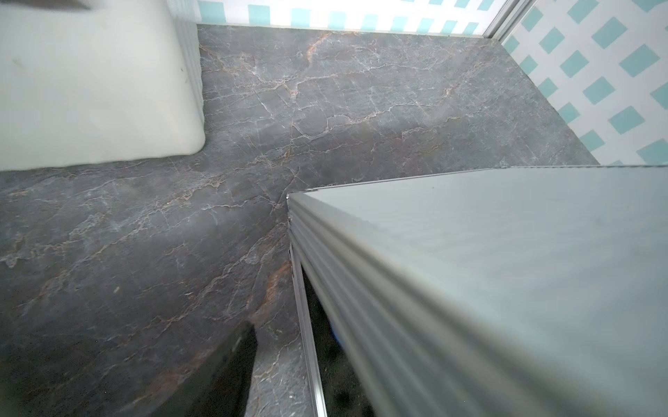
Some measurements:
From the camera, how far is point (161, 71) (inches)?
Around 5.1 inches
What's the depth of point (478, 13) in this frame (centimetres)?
Around 45.3 centimetres
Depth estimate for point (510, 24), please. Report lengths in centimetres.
Around 47.5 centimetres
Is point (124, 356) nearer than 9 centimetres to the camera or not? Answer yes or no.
No
